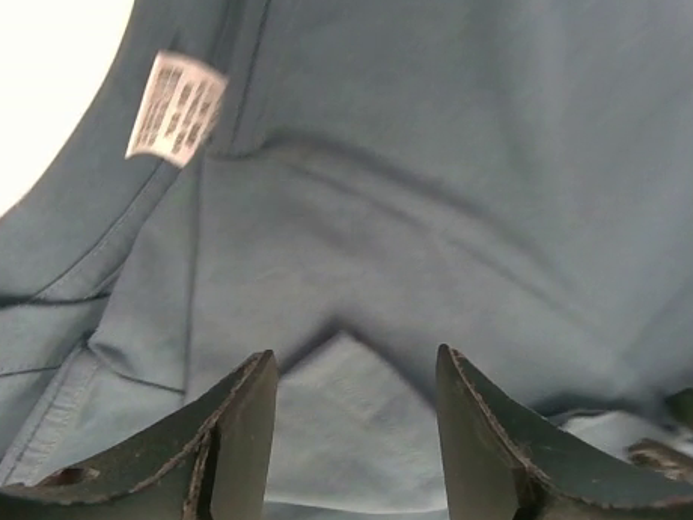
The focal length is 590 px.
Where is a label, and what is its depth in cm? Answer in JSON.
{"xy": [186, 89], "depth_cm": 15.0}
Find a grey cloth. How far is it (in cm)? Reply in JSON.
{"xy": [517, 146], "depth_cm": 18.3}
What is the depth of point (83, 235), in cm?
16.2
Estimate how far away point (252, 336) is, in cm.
19.4
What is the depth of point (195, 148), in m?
0.158
